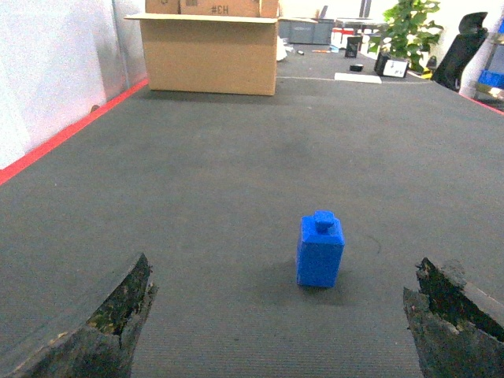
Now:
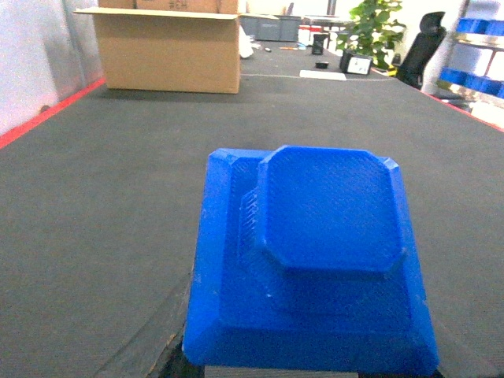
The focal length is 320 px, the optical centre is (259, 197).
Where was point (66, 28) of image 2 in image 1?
[115, 33]
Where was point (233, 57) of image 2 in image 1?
[271, 60]
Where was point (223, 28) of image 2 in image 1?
[262, 32]
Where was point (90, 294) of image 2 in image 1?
[150, 277]
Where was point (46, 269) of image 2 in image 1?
[109, 253]
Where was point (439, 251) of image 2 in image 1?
[486, 253]
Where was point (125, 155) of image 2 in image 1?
[171, 152]
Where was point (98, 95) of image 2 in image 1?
[141, 96]
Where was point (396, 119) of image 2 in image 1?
[436, 122]
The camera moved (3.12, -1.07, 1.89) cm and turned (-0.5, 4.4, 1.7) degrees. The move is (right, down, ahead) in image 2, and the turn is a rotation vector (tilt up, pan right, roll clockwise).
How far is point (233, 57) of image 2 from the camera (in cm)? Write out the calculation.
Same point in image 1: (271, 60)
Lens distortion: small
Corrected for the turn = (271, 60) rotated by (0.5, -4.4, -1.7) degrees = (242, 57)
Disparity in x = 242 − 233 = 9 px, too small to triangulate
Estimated depth ≈ 105.8 cm
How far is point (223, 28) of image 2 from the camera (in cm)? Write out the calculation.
Same point in image 1: (262, 32)
Lens distortion: small
Corrected for the turn = (262, 32) rotated by (0.5, -4.4, -1.7) degrees = (232, 28)
Disparity in x = 232 − 223 = 9 px, too small to triangulate
Estimated depth ≈ 101.4 cm
